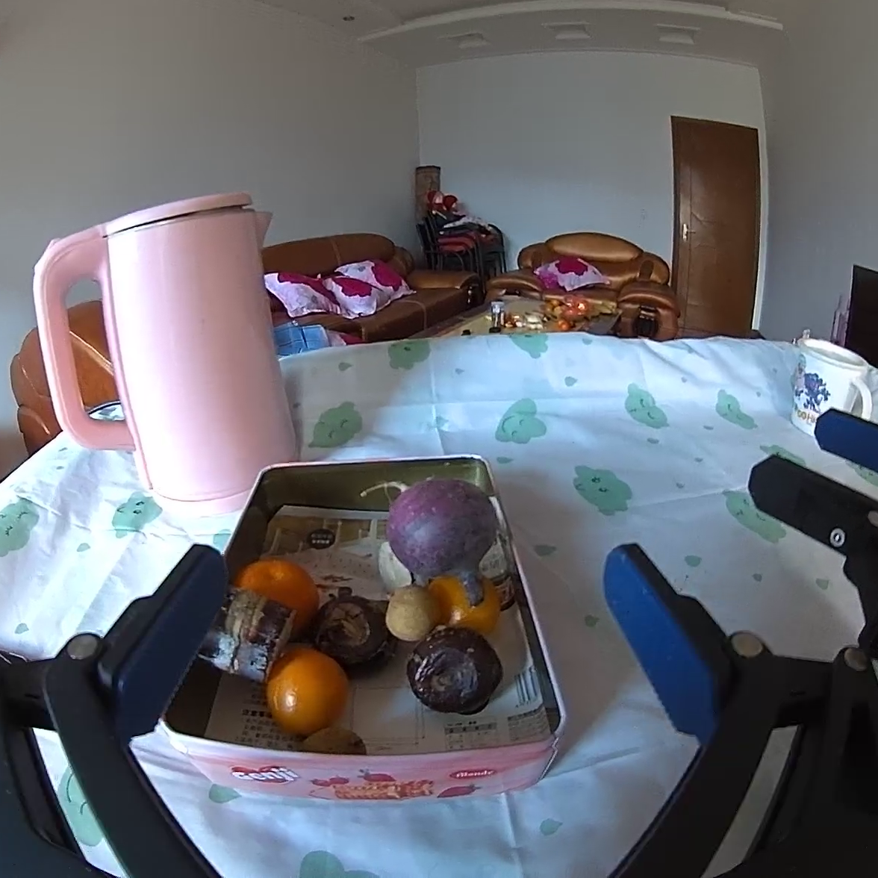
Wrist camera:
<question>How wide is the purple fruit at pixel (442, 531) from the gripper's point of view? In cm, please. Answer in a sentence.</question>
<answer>Measured across, the purple fruit at pixel (442, 531) comes to 4.9 centimetres.</answer>
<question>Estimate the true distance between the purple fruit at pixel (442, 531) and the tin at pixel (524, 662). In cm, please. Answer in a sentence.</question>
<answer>The distance separating the purple fruit at pixel (442, 531) and the tin at pixel (524, 662) is roughly 7.9 centimetres.</answer>
